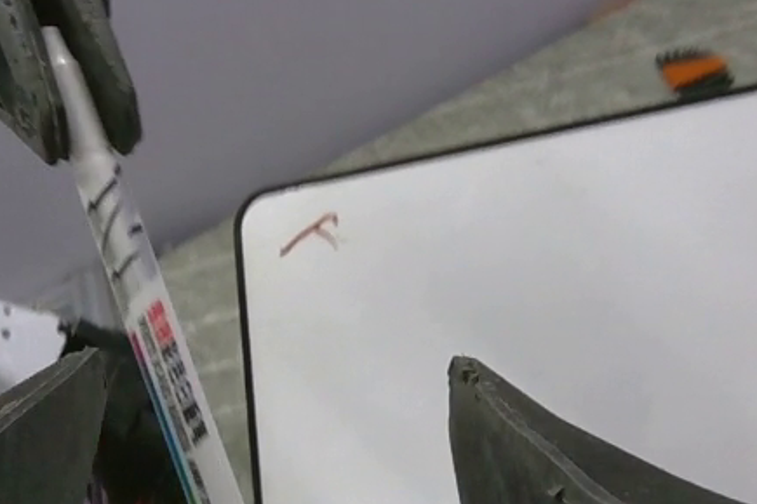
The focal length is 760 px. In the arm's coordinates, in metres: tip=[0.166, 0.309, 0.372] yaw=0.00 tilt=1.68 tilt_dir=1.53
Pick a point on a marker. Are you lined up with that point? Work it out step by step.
Marker: at (136, 280)
Where the gripper would land if lowered straight down: below the picture
Gap right in the picture ≈ -0.023 m
Gap up in the picture ≈ 0.017 m
Picture right, in the arm's axes = (cos(yaw), sin(yaw)) = (cos(0.00), sin(0.00)) = (1.000, 0.000)
Picture up, in the arm's axes = (-sin(yaw), cos(yaw)) = (0.000, 1.000)
Move = gap right × picture right + gap up × picture up = -0.023 × (1.000, 0.000) + 0.017 × (0.000, 1.000) = (-0.023, 0.017) m
Goal = tip + move = (0.166, 0.309) + (-0.023, 0.017) = (0.143, 0.326) m
Distance to move = √((-0.023)² + 0.017²) = 0.029 m
Lined up (within 0.02 m)? 0.029 ≥ 0.02, so no
